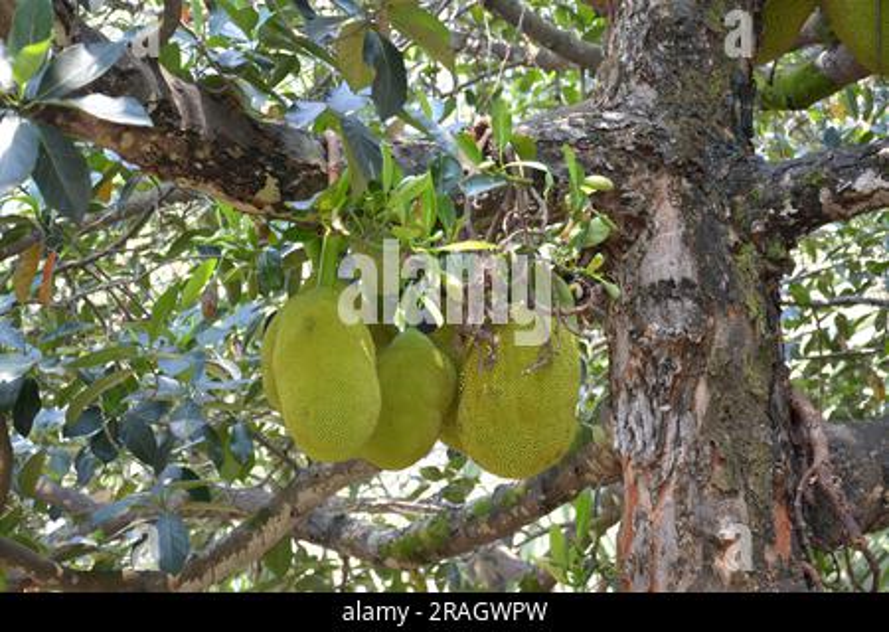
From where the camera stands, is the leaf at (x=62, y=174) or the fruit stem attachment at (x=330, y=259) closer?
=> The leaf
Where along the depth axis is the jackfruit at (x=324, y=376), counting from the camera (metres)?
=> Around 3.56 meters
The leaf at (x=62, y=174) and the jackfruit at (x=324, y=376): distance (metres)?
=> Around 0.67 meters
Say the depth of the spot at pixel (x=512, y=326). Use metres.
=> Around 3.69 meters
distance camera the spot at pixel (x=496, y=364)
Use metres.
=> Around 3.68 meters
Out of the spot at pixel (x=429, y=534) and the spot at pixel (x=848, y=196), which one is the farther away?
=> The spot at pixel (x=429, y=534)
